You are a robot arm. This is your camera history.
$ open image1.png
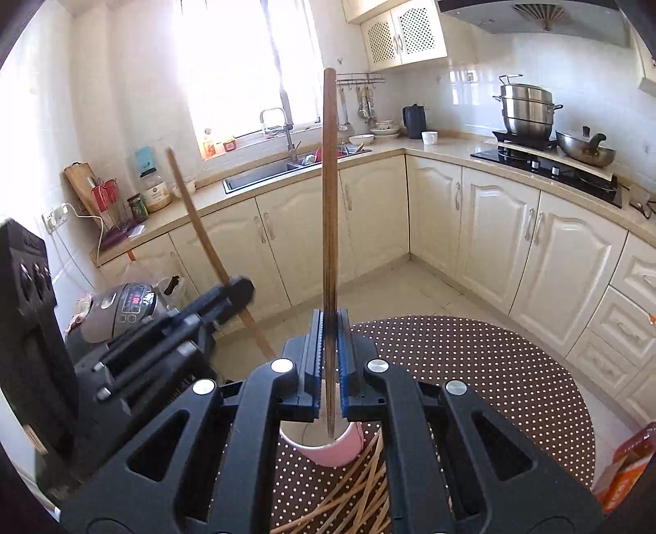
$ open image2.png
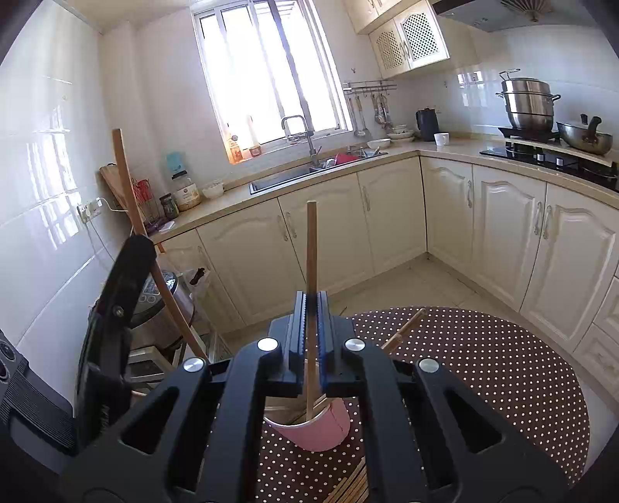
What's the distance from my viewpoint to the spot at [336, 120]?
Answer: 1.720 meters
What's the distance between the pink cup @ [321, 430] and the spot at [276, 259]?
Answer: 1.067 meters
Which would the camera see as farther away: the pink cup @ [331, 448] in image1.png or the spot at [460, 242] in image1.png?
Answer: the spot at [460, 242] in image1.png
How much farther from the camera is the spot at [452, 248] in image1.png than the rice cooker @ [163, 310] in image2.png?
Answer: 0.744 meters
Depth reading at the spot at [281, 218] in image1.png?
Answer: 1.148 meters
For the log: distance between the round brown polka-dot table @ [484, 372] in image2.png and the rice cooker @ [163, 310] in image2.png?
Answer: 0.700 meters
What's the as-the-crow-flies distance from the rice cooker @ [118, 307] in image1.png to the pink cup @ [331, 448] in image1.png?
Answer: 0.592 meters
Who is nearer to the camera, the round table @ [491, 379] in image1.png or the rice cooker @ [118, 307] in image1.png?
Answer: the round table
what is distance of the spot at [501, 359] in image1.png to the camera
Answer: 0.303 meters
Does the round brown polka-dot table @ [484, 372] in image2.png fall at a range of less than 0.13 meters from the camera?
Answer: no
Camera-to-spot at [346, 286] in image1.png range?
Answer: 1.512 meters
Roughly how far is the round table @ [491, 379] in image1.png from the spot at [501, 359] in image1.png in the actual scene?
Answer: 0.041 meters
